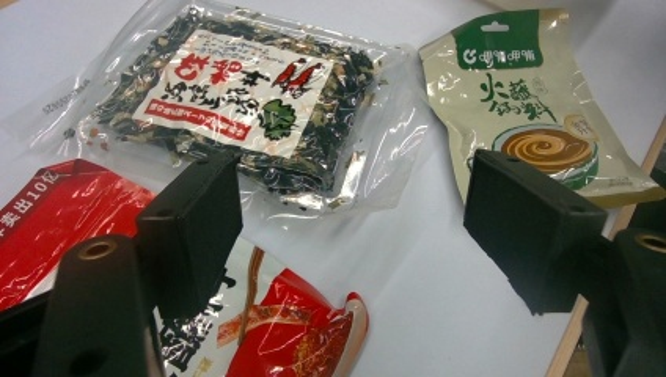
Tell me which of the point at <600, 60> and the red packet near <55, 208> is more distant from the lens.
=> point at <600, 60>
